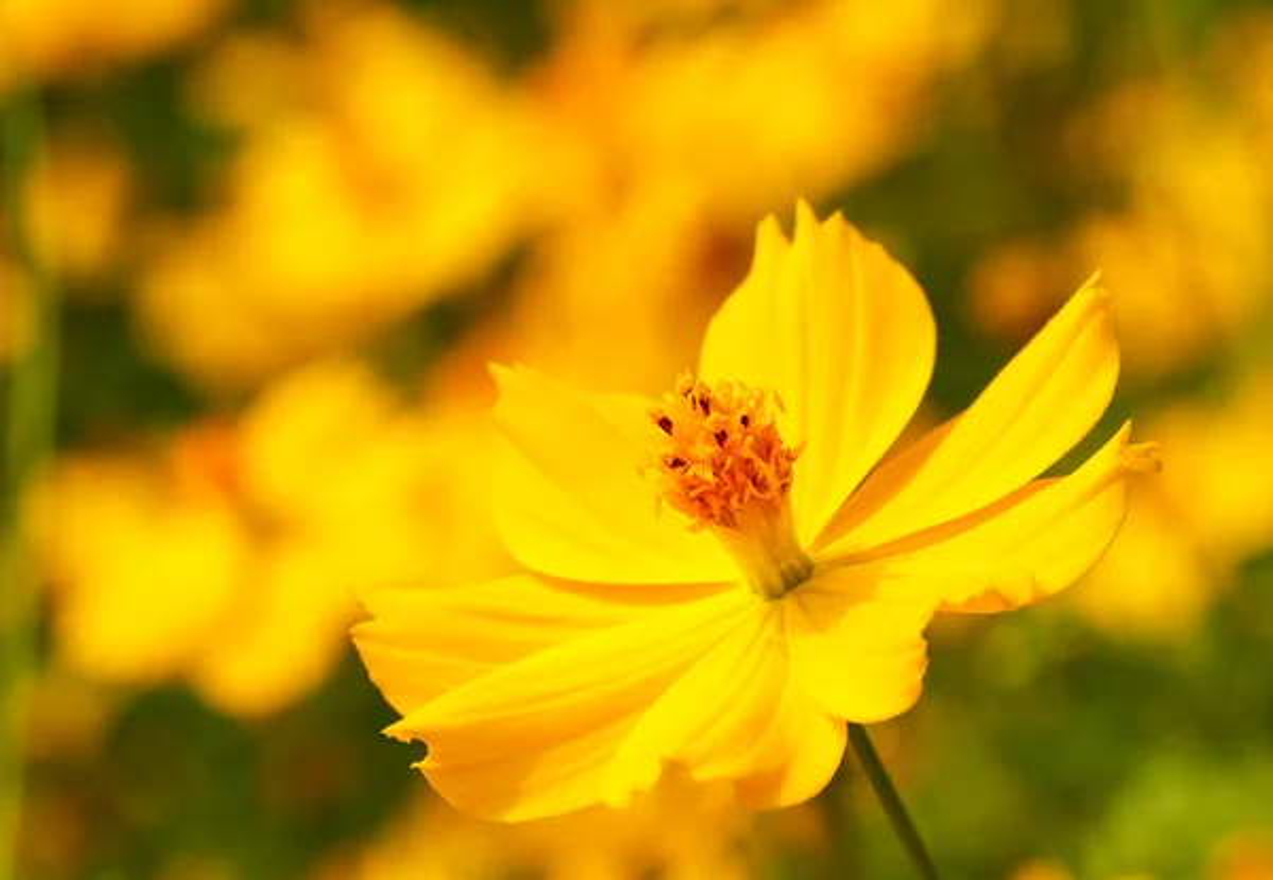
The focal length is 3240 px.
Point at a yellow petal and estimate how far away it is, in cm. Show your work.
Pixel: (567, 696)
Opposite edges: (423, 768), (754, 603)
Apparent size = √((754 − 423)² + (768 − 603)²) = 370 px
True size ≈ 2.3 cm
Depth = focal length × true size ÷ apparent size = 3240 × 2.3 ÷ 370 = 20.1 cm
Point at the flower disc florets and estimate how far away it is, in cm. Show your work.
Pixel: (733, 476)
Opposite edges: (686, 374), (786, 592)
Apparent size = √((786 − 686)² + (592 − 374)²) = 240 px
True size ≈ 1.7 cm
Depth = focal length × true size ÷ apparent size = 3240 × 1.7 ÷ 240 = 22.9 cm
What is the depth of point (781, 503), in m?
0.22
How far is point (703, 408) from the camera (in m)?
0.23
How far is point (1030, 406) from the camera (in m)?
0.21
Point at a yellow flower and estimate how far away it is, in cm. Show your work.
Pixel: (750, 543)
Opposite edges: (393, 734), (1112, 340)
Apparent size = √((1112 − 393)² + (734 − 340)²) = 820 px
True size ≈ 5.4 cm
Depth = focal length × true size ÷ apparent size = 3240 × 5.4 ÷ 820 = 21.3 cm
